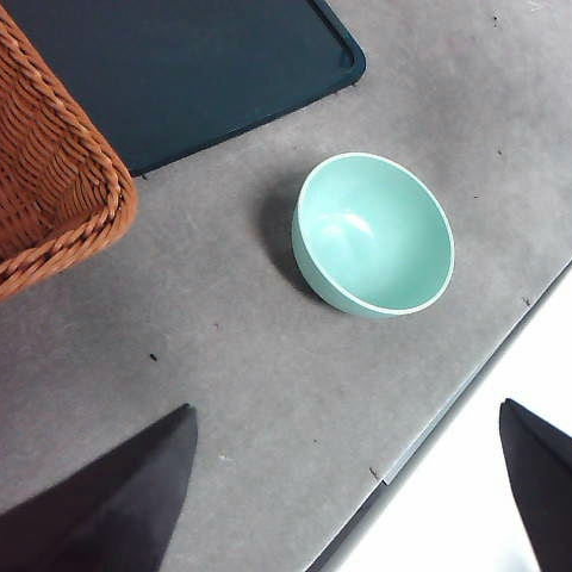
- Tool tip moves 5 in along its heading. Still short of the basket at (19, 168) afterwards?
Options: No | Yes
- Yes
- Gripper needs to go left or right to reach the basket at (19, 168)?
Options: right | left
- left
